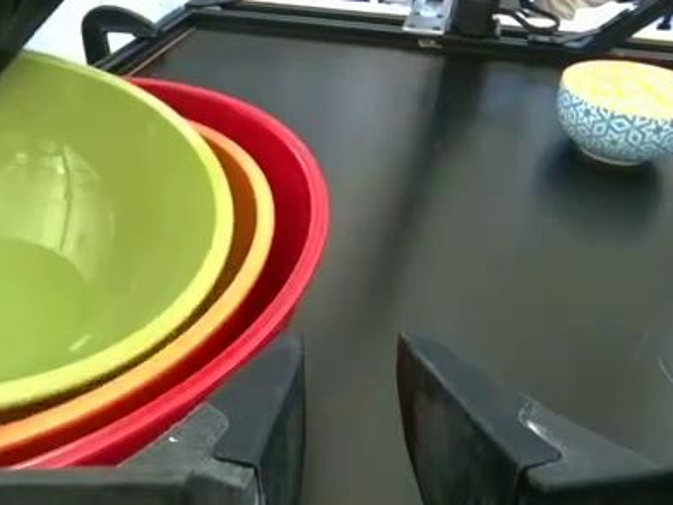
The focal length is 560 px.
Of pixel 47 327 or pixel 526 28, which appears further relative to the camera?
pixel 526 28

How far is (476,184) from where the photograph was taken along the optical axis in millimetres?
461

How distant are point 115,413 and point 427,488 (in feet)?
0.30

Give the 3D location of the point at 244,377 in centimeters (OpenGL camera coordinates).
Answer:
(-1.3, -1.8, -7.9)

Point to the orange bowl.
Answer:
(240, 206)

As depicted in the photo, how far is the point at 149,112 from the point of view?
255 millimetres

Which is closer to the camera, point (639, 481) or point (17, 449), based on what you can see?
point (639, 481)

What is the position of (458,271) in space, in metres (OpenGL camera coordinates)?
(0.078, -0.012, -0.367)

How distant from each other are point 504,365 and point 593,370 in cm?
4.8

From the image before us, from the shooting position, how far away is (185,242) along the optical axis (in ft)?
0.76

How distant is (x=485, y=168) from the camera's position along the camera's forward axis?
48.1 cm

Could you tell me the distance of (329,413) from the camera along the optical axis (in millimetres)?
270

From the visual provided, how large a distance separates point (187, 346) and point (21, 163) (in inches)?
6.73

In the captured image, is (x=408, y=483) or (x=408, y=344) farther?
(x=408, y=483)

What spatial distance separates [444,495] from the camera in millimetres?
81

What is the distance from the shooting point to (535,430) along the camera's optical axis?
68 millimetres

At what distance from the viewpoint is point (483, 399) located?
7.6cm

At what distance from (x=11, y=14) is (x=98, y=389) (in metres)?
0.19
